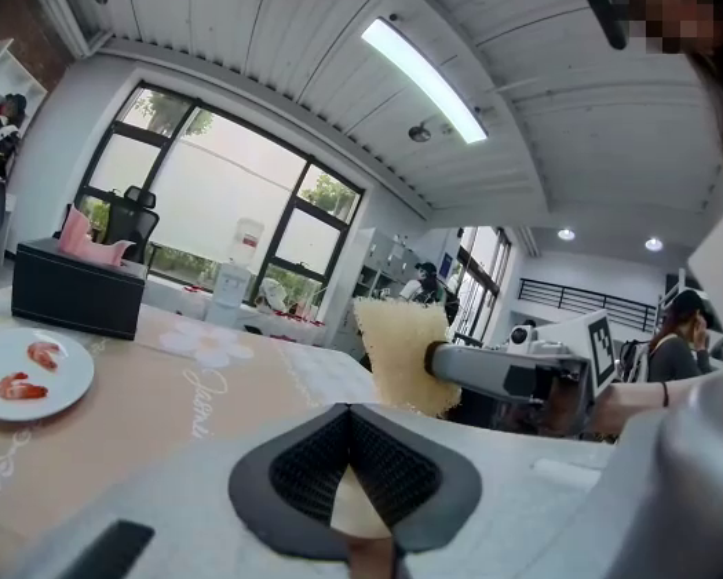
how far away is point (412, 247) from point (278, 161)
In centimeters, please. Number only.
245.9
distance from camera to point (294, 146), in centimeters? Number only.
252.1
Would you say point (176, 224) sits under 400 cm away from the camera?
Yes
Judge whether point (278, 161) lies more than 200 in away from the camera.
No
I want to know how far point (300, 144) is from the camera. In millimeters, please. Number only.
2452
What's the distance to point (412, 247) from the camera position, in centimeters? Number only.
353.4
